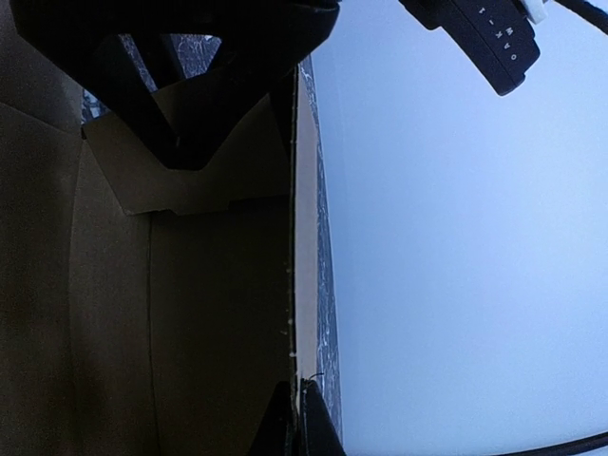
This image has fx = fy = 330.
From the viewpoint of this shot, is the spot at pixel (31,78) under 5 cm away? Reply YES or NO.
NO

The spot at pixel (372,397) — depth, in centimeters?
64.2 cm

Please compute the straight-line distance between the spot at pixel (31,78) and the spot at pixel (468,17). Give it in centimeters.
15.1 cm

Depth reading at the spot at pixel (47,377), in centimeters?
9.3 cm

So how far away from us is the spot at pixel (468,17) in this picture, in centimeters?
6.2 cm

The spot at pixel (439,376) or the spot at pixel (191,279), which one's closer?
The spot at pixel (191,279)

The spot at pixel (400,158) is how far from the camera, in centimeters?
57.6 cm

